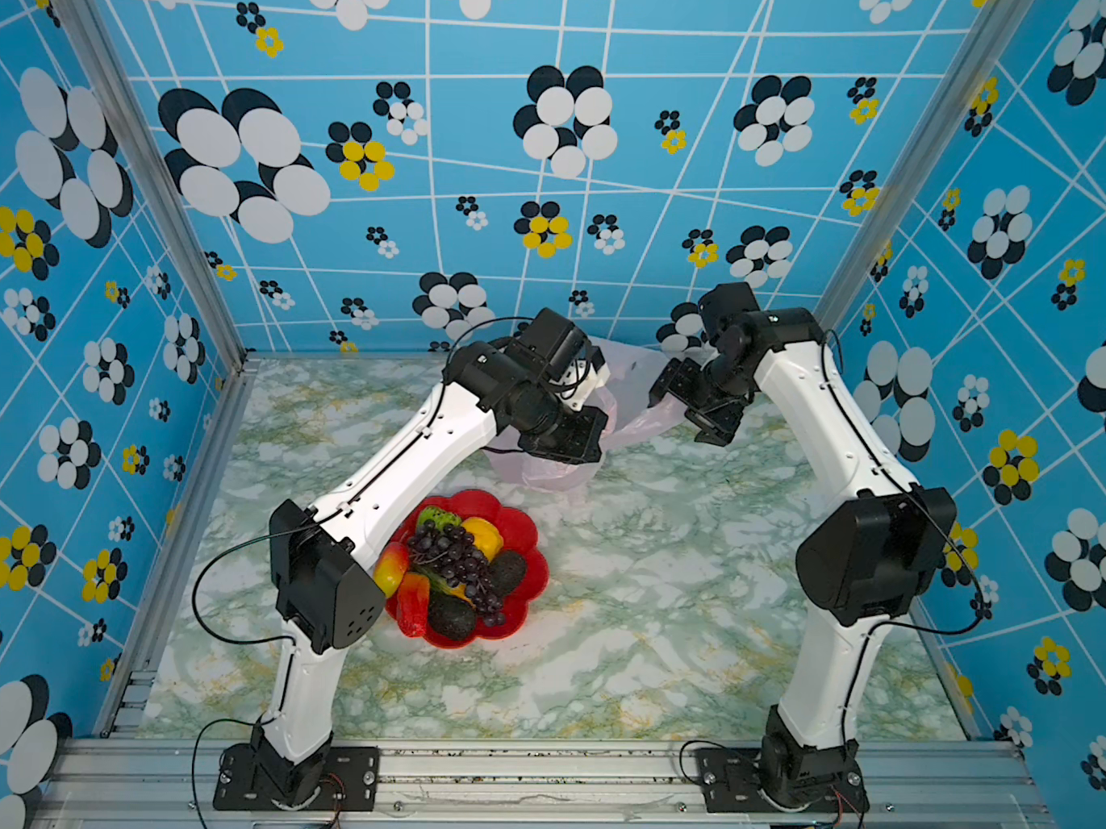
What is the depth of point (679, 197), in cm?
99.2
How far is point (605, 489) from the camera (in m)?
1.03
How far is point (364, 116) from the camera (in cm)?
89.9
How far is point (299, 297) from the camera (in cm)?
116.2
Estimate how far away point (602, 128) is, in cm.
91.4
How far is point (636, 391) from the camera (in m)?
0.81
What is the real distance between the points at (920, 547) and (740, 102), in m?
0.69
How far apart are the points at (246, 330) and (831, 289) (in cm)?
115.5
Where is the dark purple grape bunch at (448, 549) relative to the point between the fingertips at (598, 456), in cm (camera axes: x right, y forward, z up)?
-20.0, 7.2, -13.8
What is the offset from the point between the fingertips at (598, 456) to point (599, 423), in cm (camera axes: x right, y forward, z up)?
-1.6, -8.9, 4.5
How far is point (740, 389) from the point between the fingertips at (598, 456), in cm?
19.1
